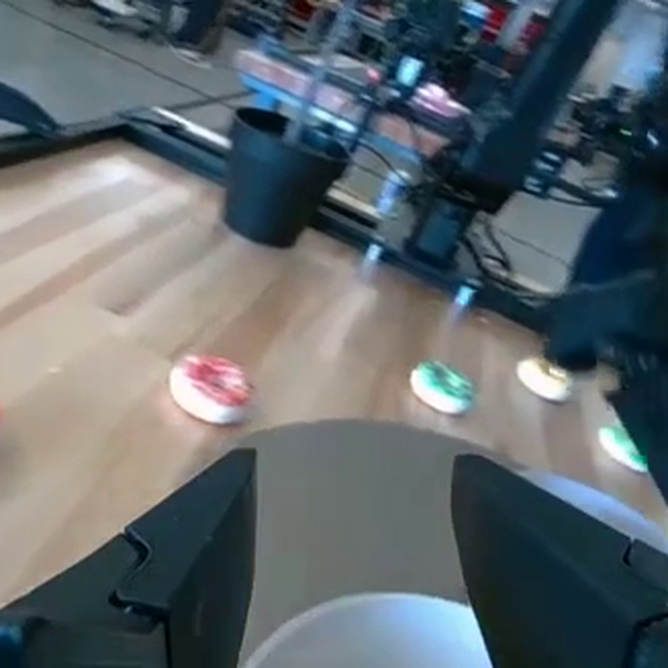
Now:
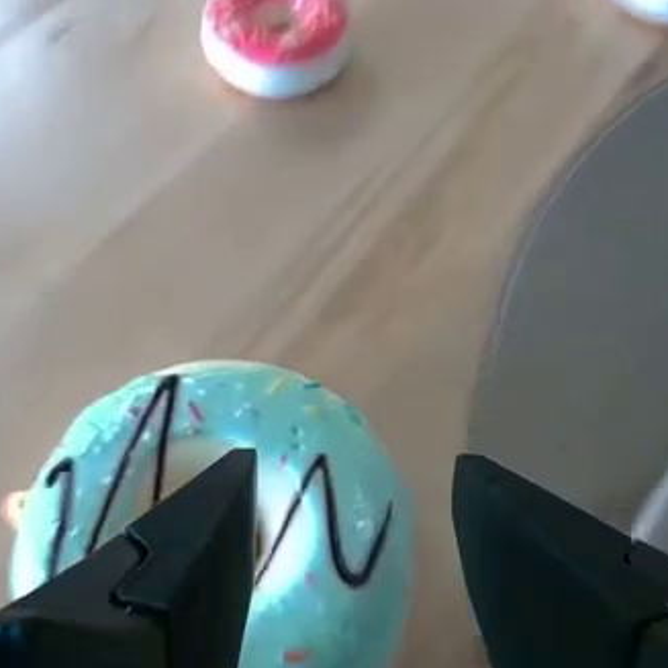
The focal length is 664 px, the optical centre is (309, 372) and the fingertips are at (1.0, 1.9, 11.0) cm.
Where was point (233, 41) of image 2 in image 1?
out of view
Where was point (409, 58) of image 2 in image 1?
[45, 442]
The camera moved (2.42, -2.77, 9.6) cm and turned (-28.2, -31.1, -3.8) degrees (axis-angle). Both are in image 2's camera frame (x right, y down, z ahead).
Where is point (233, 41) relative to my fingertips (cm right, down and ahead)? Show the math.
Same point in image 1: out of view, so can't triangulate
Depth ≈ 22.1 cm
Right of the camera = (x - centre x) · depth / focal length = (233 - 309) · 22.1 / 664 = -2.5 cm
Down from the camera = (y - centre y) · depth / focal length = (41 - 372) · 22.1 / 664 = -11.0 cm
From the fingertips = (right, down, depth) - fingertips = (-2.5, -11.0, 22.1) - (1.0, 1.9, 11.0) = (-3.5, -12.9, 11.1) cm
Between the fingers? no
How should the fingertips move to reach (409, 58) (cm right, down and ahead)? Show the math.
Same point in image 1: (45, 442)
Lens distortion: small, but the point shifts too little to triangulate reliably
Depth ≈ 23.9 cm
Right of the camera = (x - centre x) · depth / focal length = (409 - 309) · 23.9 / 664 = 3.6 cm
Down from the camera = (y - centre y) · depth / focal length = (58 - 372) · 23.9 / 664 = -11.3 cm
From the fingertips = (right, down, depth) - fingertips = (3.6, -11.3, 23.9) - (1.0, 1.9, 11.0) = (2.6, -13.2, 12.9) cm
Between the fingers? no
